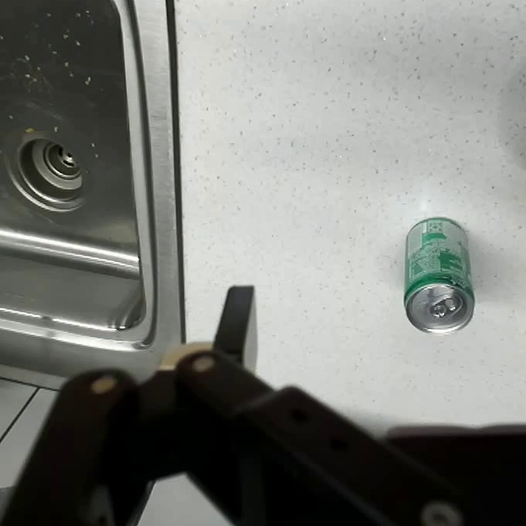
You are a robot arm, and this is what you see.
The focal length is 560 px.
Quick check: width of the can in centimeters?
5.2
